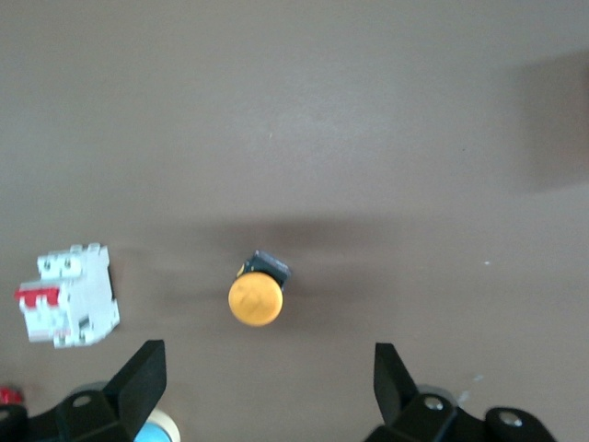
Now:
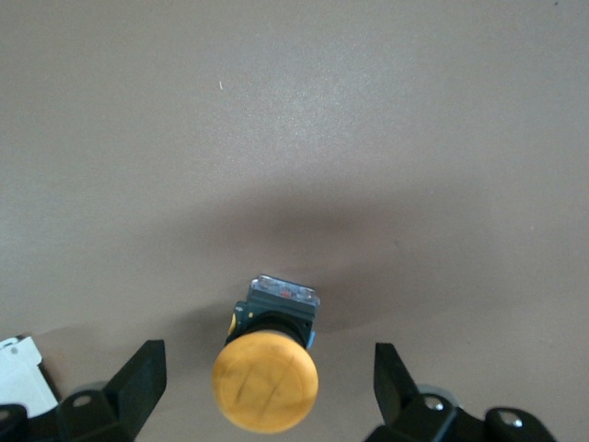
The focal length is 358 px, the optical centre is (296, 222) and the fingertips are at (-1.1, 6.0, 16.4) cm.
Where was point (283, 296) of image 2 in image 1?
[272, 264]
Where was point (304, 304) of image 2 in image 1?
[282, 272]
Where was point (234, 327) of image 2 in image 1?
[242, 271]
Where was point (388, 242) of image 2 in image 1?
[339, 252]
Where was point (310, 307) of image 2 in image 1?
[285, 275]
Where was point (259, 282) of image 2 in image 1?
[259, 253]
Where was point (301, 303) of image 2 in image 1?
[280, 271]
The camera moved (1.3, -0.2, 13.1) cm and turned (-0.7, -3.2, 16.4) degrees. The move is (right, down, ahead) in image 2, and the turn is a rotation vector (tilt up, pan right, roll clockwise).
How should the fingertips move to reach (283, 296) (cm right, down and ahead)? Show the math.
Match in image 1: (272, 264)
Lens distortion: small
Corrected for the turn = (272, 264) rotated by (0.7, 3.2, -16.4) degrees = (304, 262)
Shift in y = 262 - 296 = -34 px
Pixels from centre = 262 - 222 = 40 px
Depth = (focal length * move down - pixels from centre * move ahead) / shift = (358 * (-0.2) - 40 * 13.1) / (-34) = (-71.6 - 524) / (-34) = -595.6 / (-34) = 17.5 cm
Right of the camera = (x - centre x) * depth / focal length = (283 - 296) * 17.5 / 358 = -0.6 cm
Down from the camera = (y - centre y) * depth / focal length = (296 - 222) * 17.5 / 358 = 3.6 cm
From the fingertips = (right, down, depth) - fingertips = (-0.6, 3.6, 17.5) - (-1.1, 6.0, 16.4) = (0.5, -2.4, 1.1) cm
Would closing now pinch that exact spot? no
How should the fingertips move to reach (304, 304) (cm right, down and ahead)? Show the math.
Match in image 1: (282, 272)
Lens distortion: small
Corrected for the turn = (282, 272) rotated by (0.7, 3.2, -16.4) degrees = (316, 267)
Shift in y = 267 - 304 = -37 px
Pixels from centre = 267 - 222 = 45 px
Depth = (focal length * move down - pixels from centre * move ahead) / shift = (358 * (-0.2) - 45 * 13.1) / (-37) = (-71.6 - 589.5) / (-37) = -661.1 / (-37) = 17.9 cm
Right of the camera = (x - centre x) * depth / focal length = (304 - 296) * 17.9 / 358 = 0.4 cm
Down from the camera = (y - centre y) * depth / focal length = (304 - 222) * 17.9 / 358 = 4.1 cm
From the fingertips = (right, down, depth) - fingertips = (0.4, 4.1, 17.9) - (-1.1, 6.0, 16.4) = (1.5, -1.9, 1.5) cm
Would closing now pinch that exact spot? no
